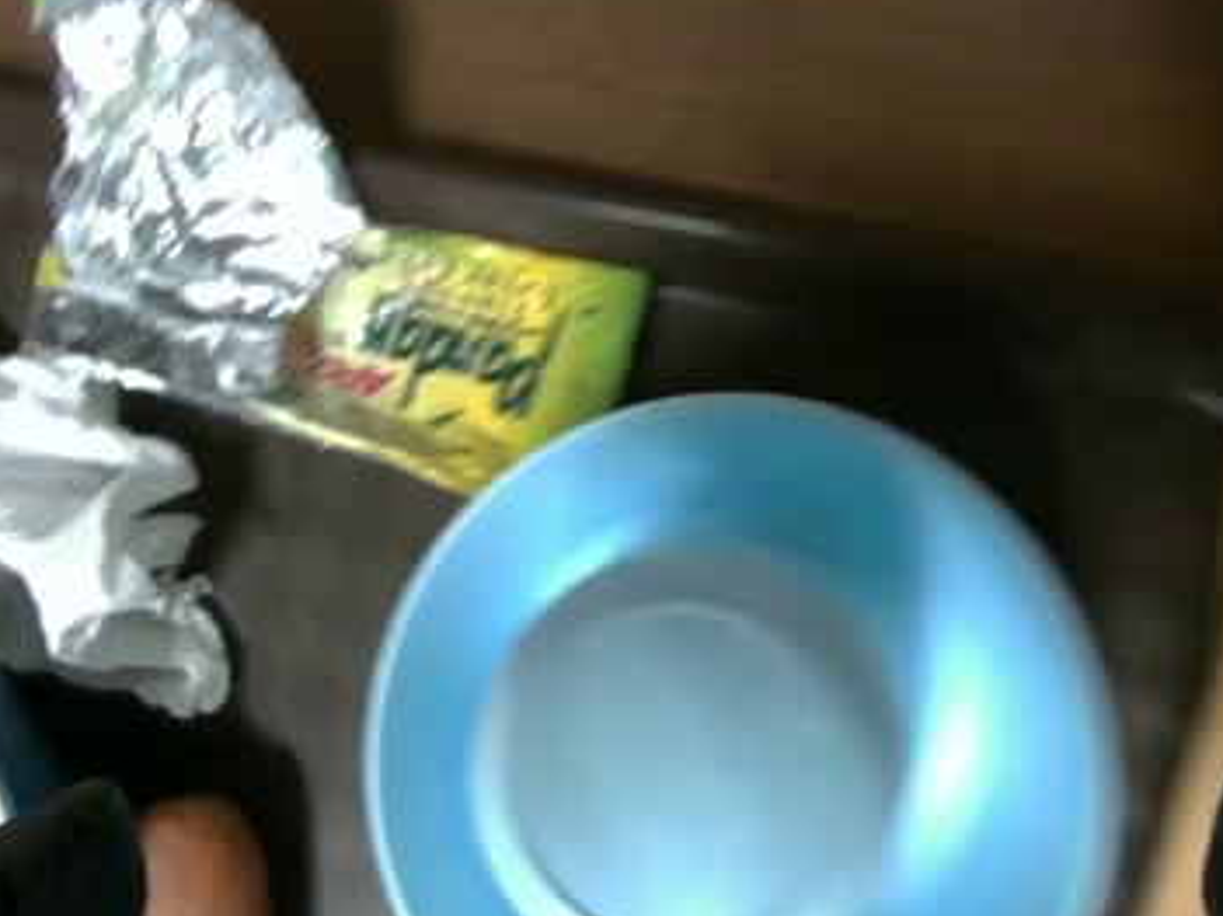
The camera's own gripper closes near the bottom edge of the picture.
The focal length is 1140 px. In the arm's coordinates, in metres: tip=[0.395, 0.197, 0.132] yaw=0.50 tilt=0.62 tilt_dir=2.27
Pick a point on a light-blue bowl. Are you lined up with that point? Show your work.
Light-blue bowl: at (747, 774)
Going straight down, the gripper lands at: (700, 807)
Error right in the image ≈ 0.006 m
Error up in the image ≈ 0.004 m
Image right, in the arm's axes = (cos(yaw), sin(yaw)) = (cos(0.50), sin(0.50)) = (0.878, 0.479)
Image up, in the arm's axes = (-sin(yaw), cos(yaw)) = (-0.479, 0.878)
Move = error right * image right + error up * image up = 0.006 * (0.878, 0.479) + 0.004 * (-0.479, 0.878) = (0.003, 0.006) m
Target = tip + move = (0.395, 0.197) + (0.003, 0.006) = (0.398, 0.203) m
Distance to move = sqrt(0.003^2 + 0.006^2) = 0.007 m
Lined up (within 0.02 m)? 0.007 < 0.02, so yes
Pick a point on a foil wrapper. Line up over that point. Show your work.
Foil wrapper: at (207, 203)
Going straight down, the gripper lands at: (700, 807)
Error right in the image ≈ -0.108 m
Error up in the image ≈ 0.110 m
Image right, in the arm's axes = (cos(yaw), sin(yaw)) = (cos(0.50), sin(0.50)) = (0.878, 0.479)
Image up, in the arm's axes = (-sin(yaw), cos(yaw)) = (-0.479, 0.878)
Move = error right * image right + error up * image up = -0.108 * (0.878, 0.479) + 0.110 * (-0.479, 0.878) = (-0.148, 0.045) m
Target = tip + move = (0.395, 0.197) + (-0.148, 0.045) = (0.247, 0.242) m
Distance to move = sqrt((-0.148)^2 + 0.045^2) = 0.155 m
Lined up before moving (within 0.02 m)? 0.155 >= 0.02, so no
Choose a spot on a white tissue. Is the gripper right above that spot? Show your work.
White tissue: at (19, 485)
Going straight down, the gripper lands at: (700, 807)
Error right in the image ≈ -0.147 m
Error up in the image ≈ 0.052 m
Image right, in the arm's axes = (cos(yaw), sin(yaw)) = (cos(0.50), sin(0.50)) = (0.878, 0.479)
Image up, in the arm's axes = (-sin(yaw), cos(yaw)) = (-0.479, 0.878)
Move = error right * image right + error up * image up = -0.147 * (0.878, 0.479) + 0.052 * (-0.479, 0.878) = (-0.154, -0.025) m
Target = tip + move = (0.395, 0.197) + (-0.154, -0.025) = (0.241, 0.172) m
Distance to move = sqrt((-0.154)^2 + (-0.025)^2) = 0.156 m
Lined up (within 0.02 m)? 0.156 >= 0.02, so no
